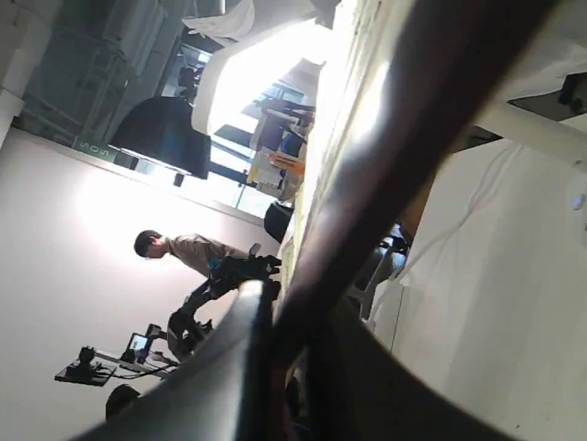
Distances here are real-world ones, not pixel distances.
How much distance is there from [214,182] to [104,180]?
84.2 centimetres

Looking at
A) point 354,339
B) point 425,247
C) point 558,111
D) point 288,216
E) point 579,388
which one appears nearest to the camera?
point 354,339

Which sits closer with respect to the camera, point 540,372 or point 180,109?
point 540,372

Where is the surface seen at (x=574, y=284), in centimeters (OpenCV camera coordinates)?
(26.5, 6.0, 53.2)

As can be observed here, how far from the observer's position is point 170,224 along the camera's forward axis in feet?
14.218

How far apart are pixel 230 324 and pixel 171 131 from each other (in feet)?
12.322

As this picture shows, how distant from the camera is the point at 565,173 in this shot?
1.984ft

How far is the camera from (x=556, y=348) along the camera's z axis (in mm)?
529

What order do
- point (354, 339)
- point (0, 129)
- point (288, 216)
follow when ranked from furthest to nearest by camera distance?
point (0, 129), point (288, 216), point (354, 339)

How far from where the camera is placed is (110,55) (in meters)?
5.061

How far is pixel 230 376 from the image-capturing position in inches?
3.09

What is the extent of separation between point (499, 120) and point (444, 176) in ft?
1.573

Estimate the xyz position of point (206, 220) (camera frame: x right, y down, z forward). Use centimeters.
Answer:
(-68.7, -0.3, 437.8)

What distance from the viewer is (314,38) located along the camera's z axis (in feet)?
1.471

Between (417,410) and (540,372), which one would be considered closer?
(417,410)

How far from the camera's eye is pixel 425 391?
77 millimetres

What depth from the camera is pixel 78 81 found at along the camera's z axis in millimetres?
4954

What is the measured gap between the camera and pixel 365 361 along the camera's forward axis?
3.31 inches

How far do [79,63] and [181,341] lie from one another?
12.605 ft

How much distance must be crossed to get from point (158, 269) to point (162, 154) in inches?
40.35

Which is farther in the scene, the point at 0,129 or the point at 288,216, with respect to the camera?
the point at 0,129

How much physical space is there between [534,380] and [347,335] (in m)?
0.521

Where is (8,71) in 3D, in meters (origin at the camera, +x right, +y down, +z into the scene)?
(-1.960, -1.026, 3.795)
